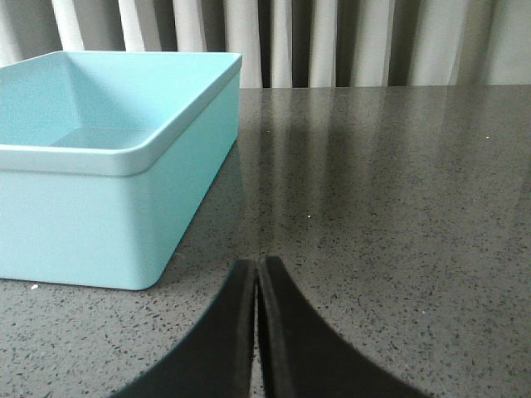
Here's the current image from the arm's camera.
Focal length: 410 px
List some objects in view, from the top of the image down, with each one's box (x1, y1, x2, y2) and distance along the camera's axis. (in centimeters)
white curtain: [0, 0, 531, 88]; 72.7 cm
light blue plastic bin: [0, 51, 241, 289]; 21.5 cm

